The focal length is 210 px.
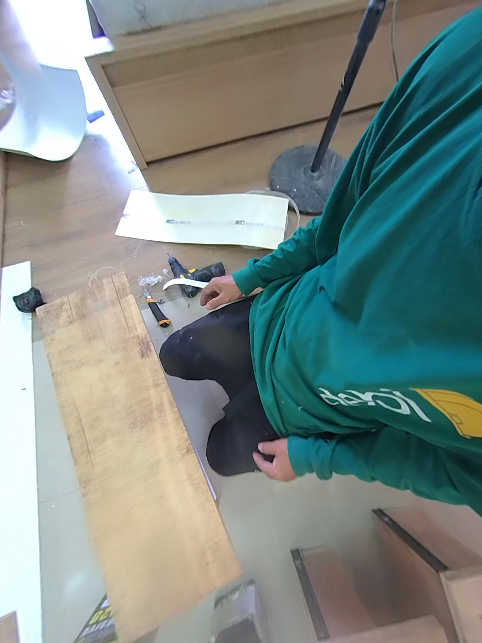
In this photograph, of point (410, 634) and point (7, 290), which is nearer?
point (410, 634)

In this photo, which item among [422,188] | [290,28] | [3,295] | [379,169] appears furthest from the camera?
[3,295]

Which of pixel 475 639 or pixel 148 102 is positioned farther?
pixel 148 102

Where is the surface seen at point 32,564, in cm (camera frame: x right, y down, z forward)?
(-61.0, 71.0, 61.3)

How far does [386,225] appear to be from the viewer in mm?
202

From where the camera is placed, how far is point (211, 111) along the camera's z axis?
84.6 cm

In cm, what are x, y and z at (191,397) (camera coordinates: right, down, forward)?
(-17.1, 26.2, 72.1)

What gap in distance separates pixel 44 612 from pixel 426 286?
45.13 inches

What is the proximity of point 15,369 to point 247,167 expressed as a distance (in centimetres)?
131.1

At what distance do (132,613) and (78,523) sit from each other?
44.7 centimetres

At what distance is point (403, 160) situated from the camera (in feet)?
0.62

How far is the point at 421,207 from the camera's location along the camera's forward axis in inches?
6.69

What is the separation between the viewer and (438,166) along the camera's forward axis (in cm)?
16.1

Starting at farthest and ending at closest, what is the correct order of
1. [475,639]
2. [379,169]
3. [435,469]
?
[475,639] → [435,469] → [379,169]

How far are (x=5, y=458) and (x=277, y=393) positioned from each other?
3.249 ft

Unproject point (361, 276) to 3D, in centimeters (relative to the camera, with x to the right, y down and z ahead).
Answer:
(13.9, -5.2, 24.3)

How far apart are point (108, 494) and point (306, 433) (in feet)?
1.40

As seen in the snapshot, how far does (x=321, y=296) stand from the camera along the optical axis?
34.4 centimetres

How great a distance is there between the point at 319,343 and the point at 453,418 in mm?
164

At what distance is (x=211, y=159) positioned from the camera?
39.55 inches

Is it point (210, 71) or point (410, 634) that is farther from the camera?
point (210, 71)

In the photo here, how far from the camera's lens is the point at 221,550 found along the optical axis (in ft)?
1.35

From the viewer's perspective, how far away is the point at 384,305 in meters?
0.22
